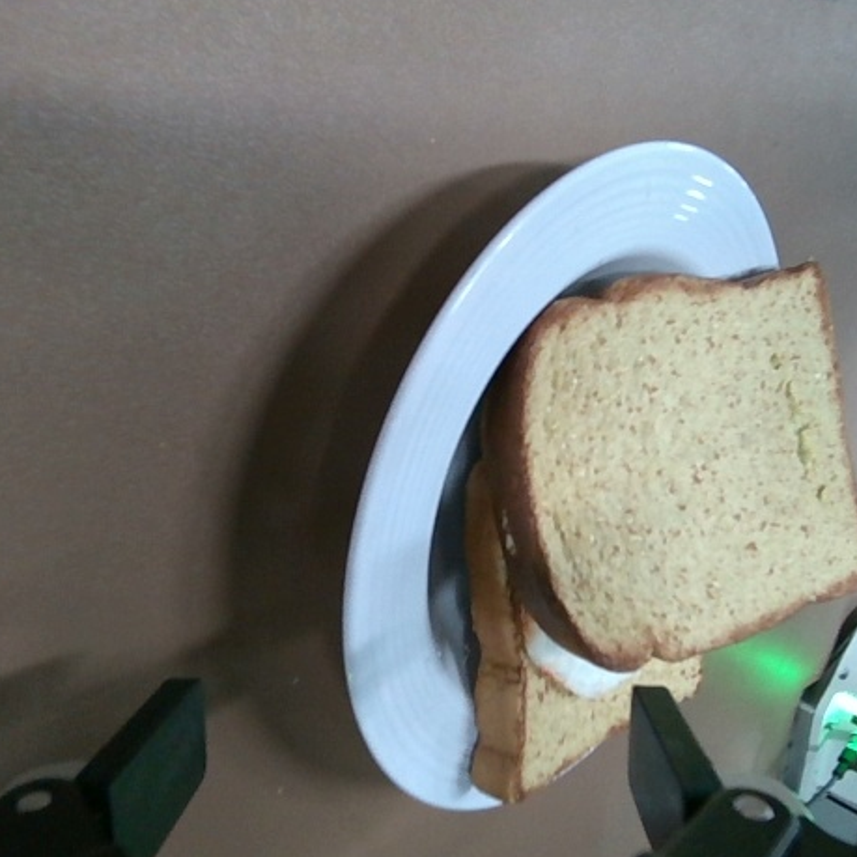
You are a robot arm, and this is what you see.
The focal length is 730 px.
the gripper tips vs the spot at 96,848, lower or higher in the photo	higher
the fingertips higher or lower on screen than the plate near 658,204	lower
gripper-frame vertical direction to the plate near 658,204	up
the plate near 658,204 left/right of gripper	right
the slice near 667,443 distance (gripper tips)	10 centimetres
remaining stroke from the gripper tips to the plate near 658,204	5 centimetres
